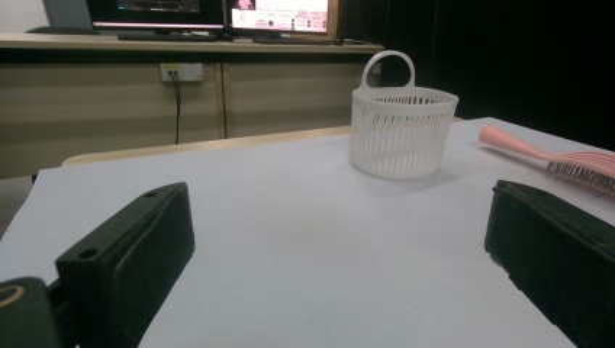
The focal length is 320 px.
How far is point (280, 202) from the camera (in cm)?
32.4
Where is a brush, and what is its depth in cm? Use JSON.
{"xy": [559, 155], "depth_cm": 41.2}
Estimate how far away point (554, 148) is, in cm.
51.6
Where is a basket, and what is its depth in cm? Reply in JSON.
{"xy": [401, 123], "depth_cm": 34.8}
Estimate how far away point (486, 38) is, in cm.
117.5
